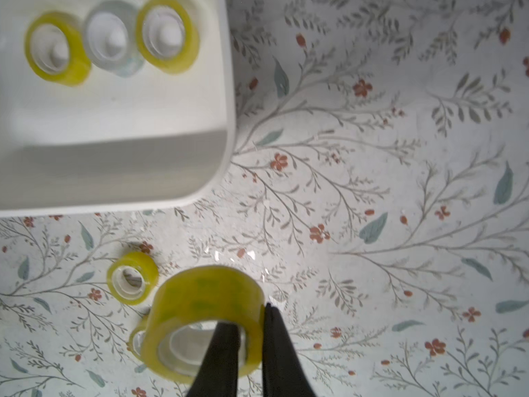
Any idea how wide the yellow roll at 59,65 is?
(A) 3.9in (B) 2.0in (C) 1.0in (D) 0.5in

B

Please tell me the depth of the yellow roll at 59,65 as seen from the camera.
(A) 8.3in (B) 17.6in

A

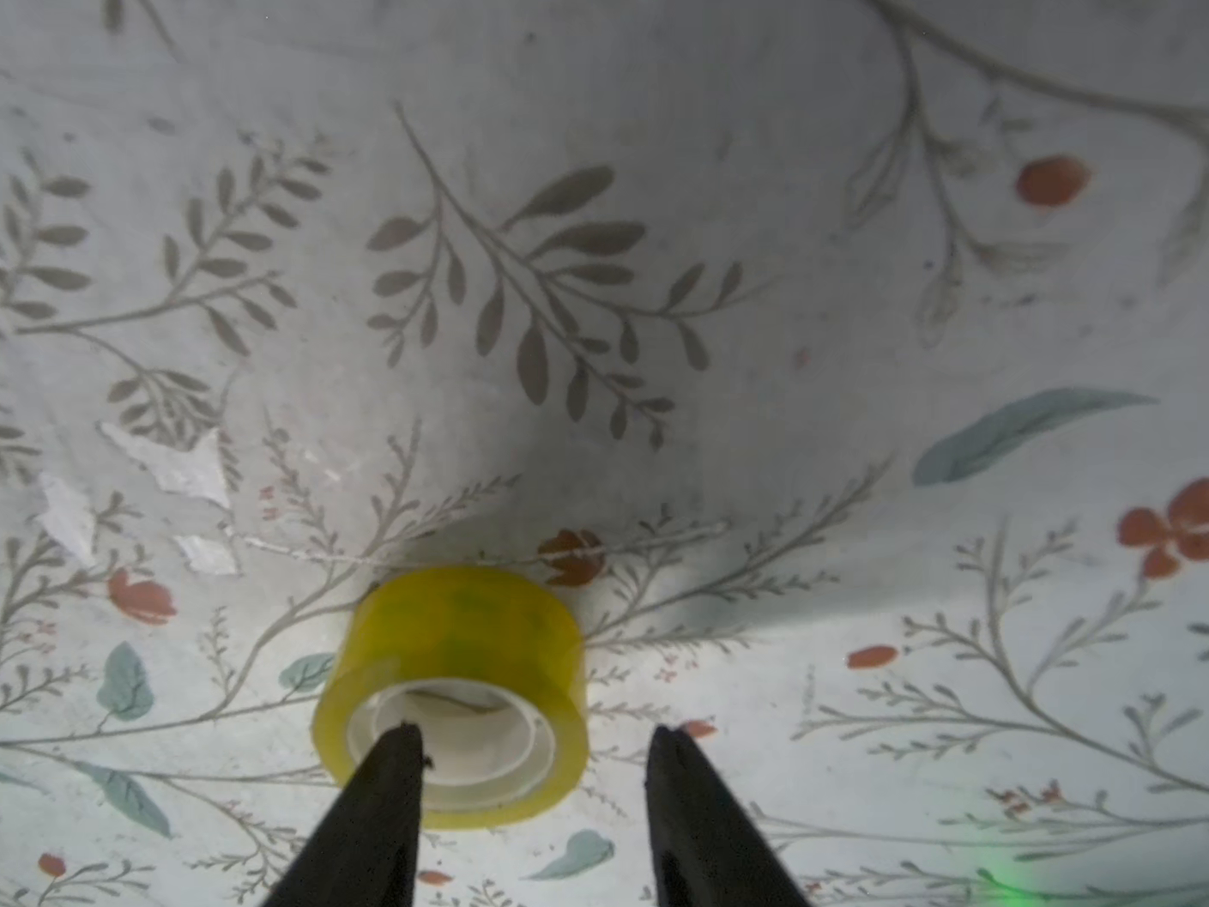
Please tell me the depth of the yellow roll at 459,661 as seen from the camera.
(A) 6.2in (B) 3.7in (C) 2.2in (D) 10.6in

B

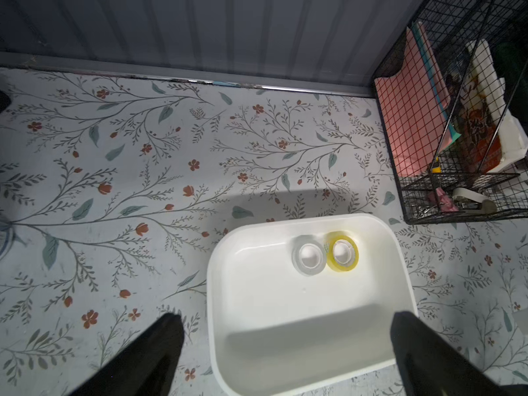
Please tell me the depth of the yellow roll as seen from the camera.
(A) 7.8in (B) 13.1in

B

